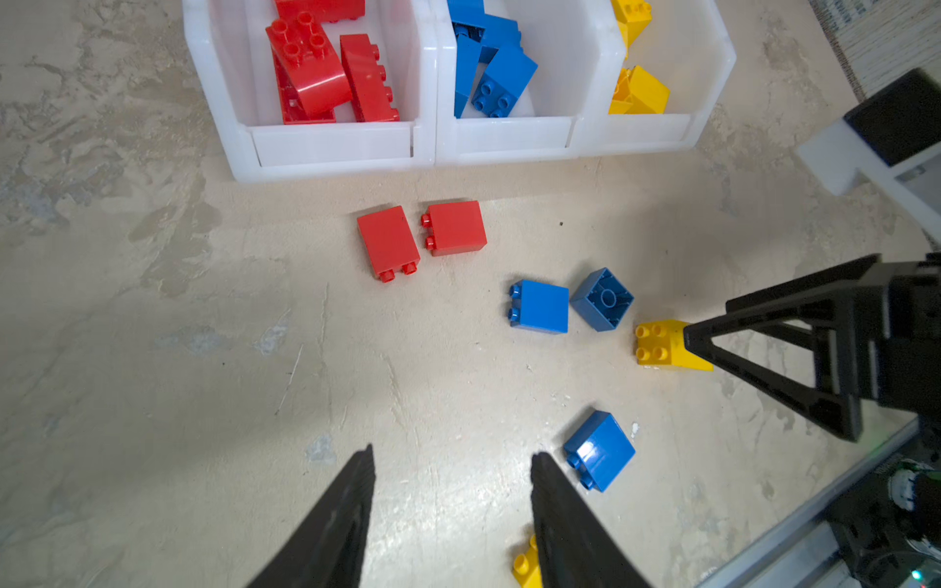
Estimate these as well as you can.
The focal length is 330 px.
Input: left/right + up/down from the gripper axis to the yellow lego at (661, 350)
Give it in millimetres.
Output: right by 157 mm, down by 62 mm
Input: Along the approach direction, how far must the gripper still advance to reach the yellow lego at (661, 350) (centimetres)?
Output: 13.5 cm
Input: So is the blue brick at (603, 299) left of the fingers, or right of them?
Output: right
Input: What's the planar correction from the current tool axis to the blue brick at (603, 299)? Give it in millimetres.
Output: right by 119 mm, down by 37 mm
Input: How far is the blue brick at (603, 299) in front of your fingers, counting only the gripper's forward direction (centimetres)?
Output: 16.2 cm
